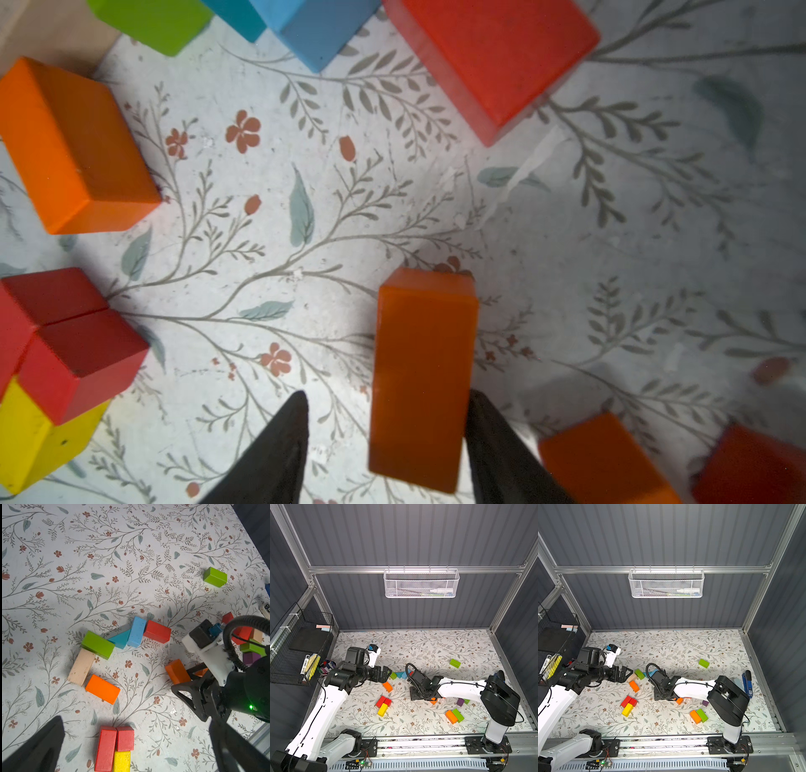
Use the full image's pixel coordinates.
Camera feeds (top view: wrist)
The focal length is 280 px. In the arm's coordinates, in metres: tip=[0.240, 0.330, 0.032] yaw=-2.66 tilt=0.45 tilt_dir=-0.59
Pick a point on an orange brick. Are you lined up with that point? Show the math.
Orange brick: at (424, 371)
Spot straight below the gripper: (392, 408)
Gap right in the picture ~ 0.011 m
Gap up in the picture ~ 0.018 m
Picture right, in the arm's axes = (cos(yaw), sin(yaw)) = (cos(-2.66), sin(-2.66)) = (-0.886, -0.463)
Picture up, in the arm's axes = (-sin(yaw), cos(yaw)) = (0.463, -0.886)
Move = gap right * picture right + gap up * picture up = 0.011 * (-0.886, -0.463) + 0.018 * (0.463, -0.886) = (-0.001, -0.021) m
Goal = tip + move = (0.240, 0.330) + (-0.001, -0.021) = (0.239, 0.309) m
Distance to move = sqrt((-0.001)**2 + (-0.021)**2) = 0.021 m
Lined up (within 0.02 m)? 0.021 >= 0.02, so no
